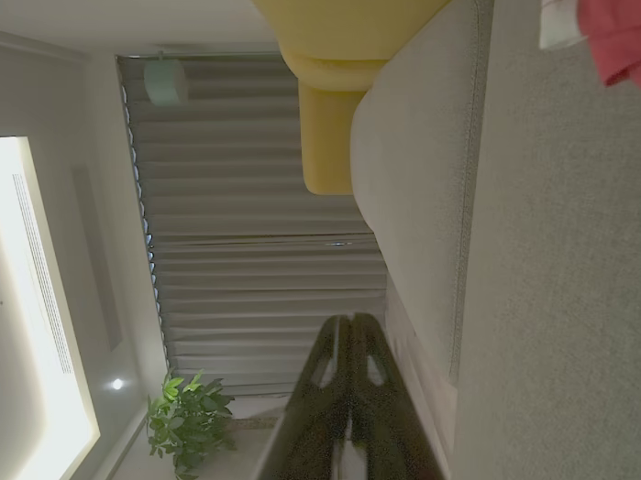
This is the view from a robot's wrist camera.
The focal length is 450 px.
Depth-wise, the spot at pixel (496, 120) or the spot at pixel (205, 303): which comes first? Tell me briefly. It looks like the spot at pixel (496, 120) is nearer.
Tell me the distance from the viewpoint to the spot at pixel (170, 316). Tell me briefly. 13.5 ft.
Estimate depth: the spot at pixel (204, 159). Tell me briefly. The depth is 12.4 ft.
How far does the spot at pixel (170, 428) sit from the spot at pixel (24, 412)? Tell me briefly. ~3.4 ft
